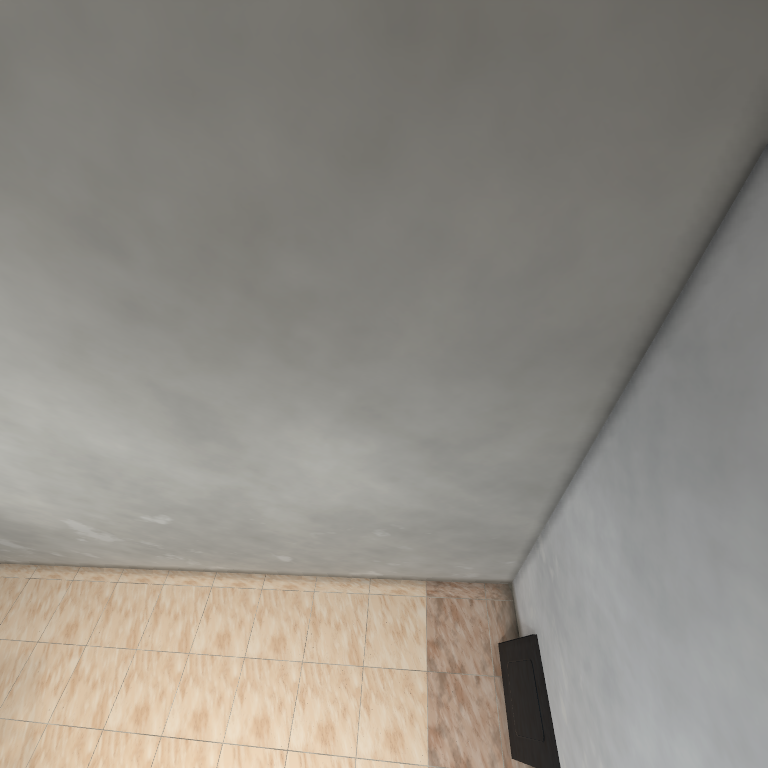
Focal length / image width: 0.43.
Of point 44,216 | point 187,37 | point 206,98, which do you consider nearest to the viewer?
point 187,37

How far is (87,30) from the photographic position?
0.350 meters

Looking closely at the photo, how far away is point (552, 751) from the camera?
1.207 metres

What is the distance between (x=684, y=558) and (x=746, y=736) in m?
0.196

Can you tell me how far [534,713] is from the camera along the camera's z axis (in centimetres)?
133.6

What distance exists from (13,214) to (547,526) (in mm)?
1471

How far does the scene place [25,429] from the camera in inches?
37.67

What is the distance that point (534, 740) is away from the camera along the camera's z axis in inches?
51.80

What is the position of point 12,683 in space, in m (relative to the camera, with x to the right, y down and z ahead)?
(-1.926, 1.553, 1.851)

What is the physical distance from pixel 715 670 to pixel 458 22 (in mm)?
830

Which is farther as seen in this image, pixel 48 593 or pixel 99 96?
pixel 48 593

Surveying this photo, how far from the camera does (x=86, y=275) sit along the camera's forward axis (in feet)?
1.865

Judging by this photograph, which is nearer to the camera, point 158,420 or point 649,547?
point 649,547

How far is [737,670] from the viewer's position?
44.7 cm

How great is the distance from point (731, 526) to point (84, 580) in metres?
2.992

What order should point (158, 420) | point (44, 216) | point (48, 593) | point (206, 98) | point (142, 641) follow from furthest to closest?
point (48, 593) → point (142, 641) → point (158, 420) → point (44, 216) → point (206, 98)

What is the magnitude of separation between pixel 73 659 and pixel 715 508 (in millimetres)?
2828

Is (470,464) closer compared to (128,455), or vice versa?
(470,464)

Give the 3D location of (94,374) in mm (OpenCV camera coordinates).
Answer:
(-615, -20, 759)

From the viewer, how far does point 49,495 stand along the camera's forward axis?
131.9 cm

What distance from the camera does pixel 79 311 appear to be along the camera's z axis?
2.057ft

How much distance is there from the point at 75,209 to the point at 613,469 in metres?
1.023

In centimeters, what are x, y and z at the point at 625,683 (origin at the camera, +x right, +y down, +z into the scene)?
(49.0, 60.8, 72.4)
